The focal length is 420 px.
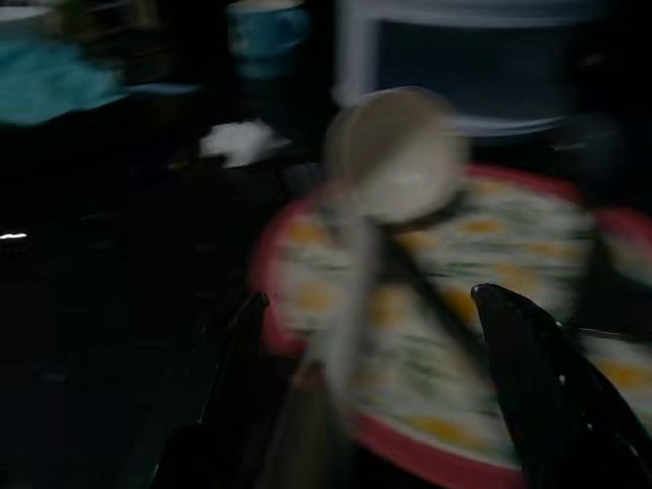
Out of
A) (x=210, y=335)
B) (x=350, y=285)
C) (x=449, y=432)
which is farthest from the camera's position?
(x=350, y=285)

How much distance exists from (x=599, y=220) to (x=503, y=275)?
8.4 centimetres

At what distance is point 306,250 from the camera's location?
0.805 feet

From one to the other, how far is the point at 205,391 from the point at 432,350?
0.448 ft

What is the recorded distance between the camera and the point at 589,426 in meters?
0.065

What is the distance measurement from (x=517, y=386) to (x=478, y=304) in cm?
2.6

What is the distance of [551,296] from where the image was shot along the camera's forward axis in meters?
0.209

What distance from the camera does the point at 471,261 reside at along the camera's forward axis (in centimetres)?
23.8

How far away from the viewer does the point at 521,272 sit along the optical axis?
0.743ft

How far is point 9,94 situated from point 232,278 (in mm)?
400

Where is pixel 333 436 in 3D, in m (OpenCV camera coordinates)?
(0.001, 0.071, 0.151)

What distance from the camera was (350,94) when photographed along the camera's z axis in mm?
412

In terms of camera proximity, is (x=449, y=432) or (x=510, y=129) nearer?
(x=449, y=432)

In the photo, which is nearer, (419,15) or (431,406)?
(431,406)

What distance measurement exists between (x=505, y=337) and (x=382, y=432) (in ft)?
0.274

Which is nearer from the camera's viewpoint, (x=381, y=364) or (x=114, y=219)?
(x=381, y=364)

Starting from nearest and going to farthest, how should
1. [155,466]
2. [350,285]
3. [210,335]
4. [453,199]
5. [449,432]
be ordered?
[155,466]
[210,335]
[449,432]
[350,285]
[453,199]

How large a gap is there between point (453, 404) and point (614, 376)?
70 millimetres

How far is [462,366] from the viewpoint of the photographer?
179 millimetres

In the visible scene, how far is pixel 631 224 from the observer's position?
0.249 metres

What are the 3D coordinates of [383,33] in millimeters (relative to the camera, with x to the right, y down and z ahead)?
(46, -181, 356)

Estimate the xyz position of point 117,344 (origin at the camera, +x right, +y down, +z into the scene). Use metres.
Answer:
(-0.108, 0.052, 0.210)

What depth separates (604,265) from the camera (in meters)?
0.223
